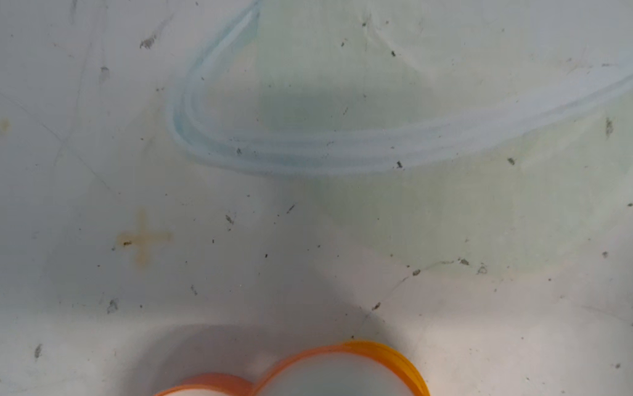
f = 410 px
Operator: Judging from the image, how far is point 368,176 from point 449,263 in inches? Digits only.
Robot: 2.0
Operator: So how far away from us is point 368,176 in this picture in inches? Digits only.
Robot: 7.3
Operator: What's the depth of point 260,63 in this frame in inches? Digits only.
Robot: 7.7
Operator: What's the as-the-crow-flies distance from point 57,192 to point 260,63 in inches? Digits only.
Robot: 4.2
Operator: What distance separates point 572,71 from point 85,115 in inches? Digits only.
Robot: 8.8
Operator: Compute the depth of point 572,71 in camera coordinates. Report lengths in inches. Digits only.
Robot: 7.5
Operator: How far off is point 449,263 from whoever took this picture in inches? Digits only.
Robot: 7.0
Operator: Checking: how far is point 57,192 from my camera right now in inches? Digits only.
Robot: 7.5
